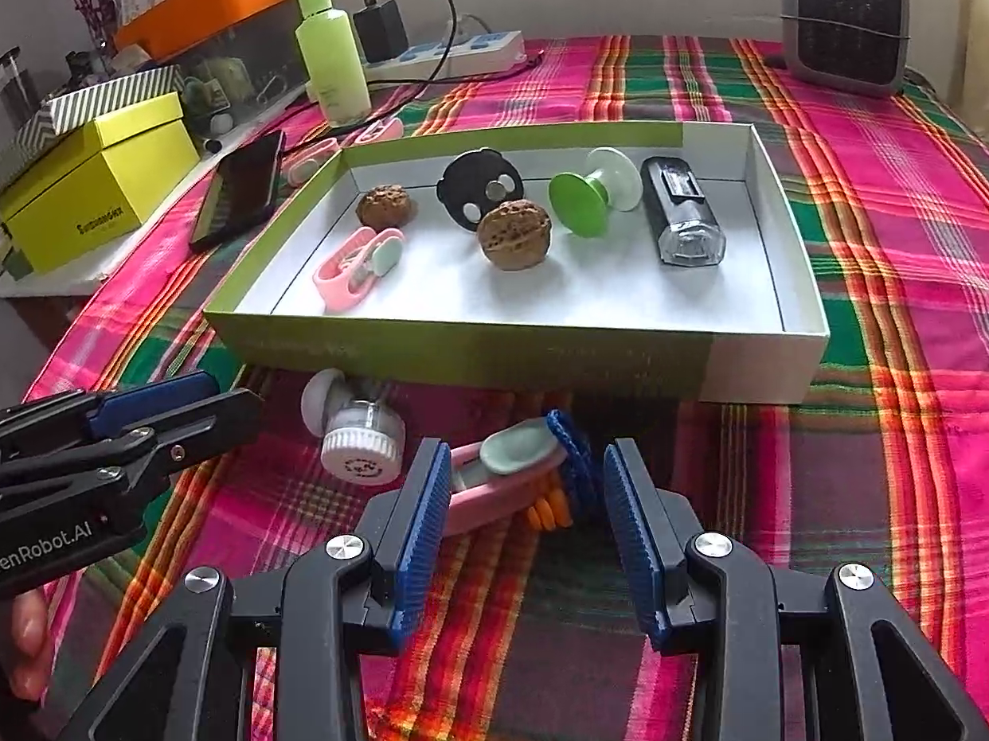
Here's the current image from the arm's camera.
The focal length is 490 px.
Query: In an upside-down mirrored copy of this picture, flipped only top to bottom, which half holds the part of the box @ [727, 333]: left or right?
Result: right
Query: Sweeping your gaze from the left side of the picture, which of the pink clip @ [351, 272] or the walnut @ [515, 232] would you notice later?
Result: the walnut
Query: The arm must reach the walnut, starting from the pink clip; which direction across the image is that, left or right?
Result: right
